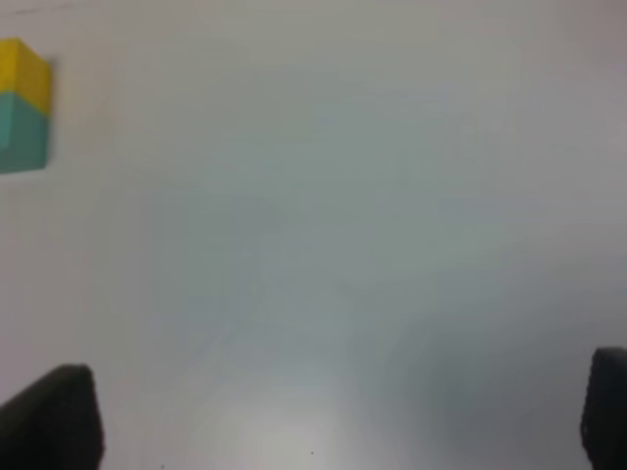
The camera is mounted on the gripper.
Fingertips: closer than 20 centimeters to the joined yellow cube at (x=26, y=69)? Nope
